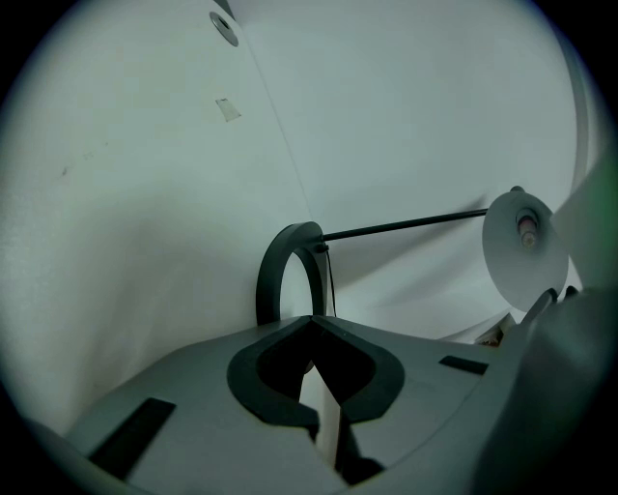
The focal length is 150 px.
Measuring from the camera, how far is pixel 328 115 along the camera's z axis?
18.4cm

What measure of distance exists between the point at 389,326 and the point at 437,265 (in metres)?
0.215

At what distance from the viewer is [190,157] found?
55 millimetres

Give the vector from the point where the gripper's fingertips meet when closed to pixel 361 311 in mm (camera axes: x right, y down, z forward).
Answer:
(159, 152, 309)

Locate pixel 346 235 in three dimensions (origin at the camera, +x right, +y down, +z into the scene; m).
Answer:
(0.056, -0.016, 0.209)

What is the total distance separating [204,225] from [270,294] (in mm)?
60

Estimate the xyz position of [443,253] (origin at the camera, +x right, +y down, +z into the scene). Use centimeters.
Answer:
(34.5, 1.9, 29.2)

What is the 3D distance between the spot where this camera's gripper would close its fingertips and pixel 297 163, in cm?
23.4

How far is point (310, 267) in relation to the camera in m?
0.189

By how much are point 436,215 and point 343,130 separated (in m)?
0.254

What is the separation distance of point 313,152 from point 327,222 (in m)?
0.135

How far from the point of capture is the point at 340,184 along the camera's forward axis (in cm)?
24.6

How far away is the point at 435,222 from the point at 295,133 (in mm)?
257

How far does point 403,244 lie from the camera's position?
0.964 feet

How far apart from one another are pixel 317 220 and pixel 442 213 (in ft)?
0.901

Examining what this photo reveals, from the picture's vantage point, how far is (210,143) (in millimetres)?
67

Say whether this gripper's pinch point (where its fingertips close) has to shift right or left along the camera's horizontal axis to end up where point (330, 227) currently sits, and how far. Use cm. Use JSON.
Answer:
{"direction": "right", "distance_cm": 3.8}

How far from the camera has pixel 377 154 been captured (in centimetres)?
20.9

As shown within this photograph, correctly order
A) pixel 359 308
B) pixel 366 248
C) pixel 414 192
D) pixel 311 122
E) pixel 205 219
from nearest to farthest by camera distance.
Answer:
pixel 205 219 < pixel 311 122 < pixel 414 192 < pixel 366 248 < pixel 359 308

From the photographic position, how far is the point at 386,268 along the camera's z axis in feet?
1.096

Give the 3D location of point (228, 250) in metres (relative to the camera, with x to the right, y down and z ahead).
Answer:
(-0.045, 0.003, 0.076)

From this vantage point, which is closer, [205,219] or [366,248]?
[205,219]

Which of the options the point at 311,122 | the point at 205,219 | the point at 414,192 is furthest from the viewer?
the point at 414,192

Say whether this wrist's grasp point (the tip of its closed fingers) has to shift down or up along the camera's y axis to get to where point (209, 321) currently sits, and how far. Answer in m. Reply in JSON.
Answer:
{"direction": "up", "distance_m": 0.018}

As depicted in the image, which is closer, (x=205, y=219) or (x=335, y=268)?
(x=205, y=219)

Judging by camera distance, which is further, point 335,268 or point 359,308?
point 359,308

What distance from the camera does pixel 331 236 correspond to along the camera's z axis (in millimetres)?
216
